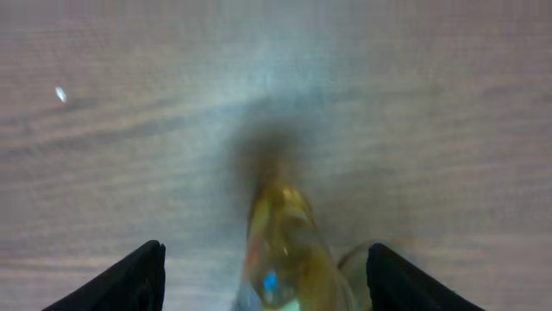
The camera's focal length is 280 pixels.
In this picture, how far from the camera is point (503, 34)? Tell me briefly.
The image puts point (503, 34) at a depth of 8.0 inches.
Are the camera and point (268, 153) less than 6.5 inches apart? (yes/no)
no
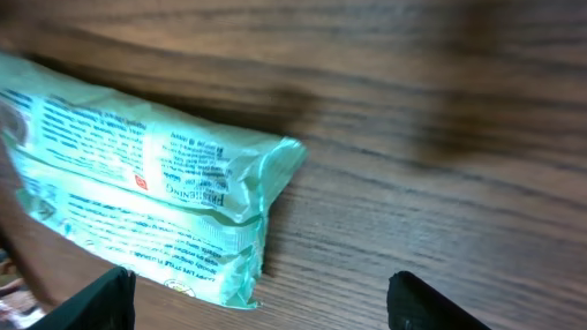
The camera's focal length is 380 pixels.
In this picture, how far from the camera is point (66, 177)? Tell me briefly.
The image puts point (66, 177) at a depth of 5.1 inches.
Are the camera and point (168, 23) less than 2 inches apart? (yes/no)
no
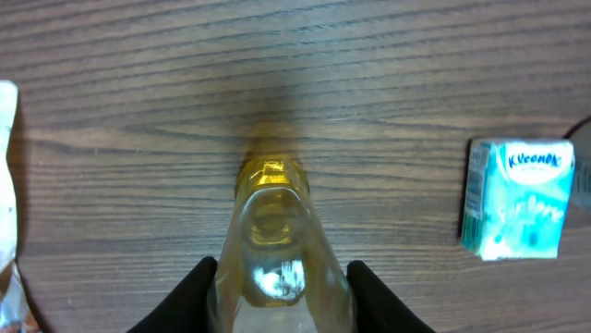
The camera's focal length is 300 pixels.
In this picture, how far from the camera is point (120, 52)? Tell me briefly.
The image puts point (120, 52) at a depth of 6.6 inches.
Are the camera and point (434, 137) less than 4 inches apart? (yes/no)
no
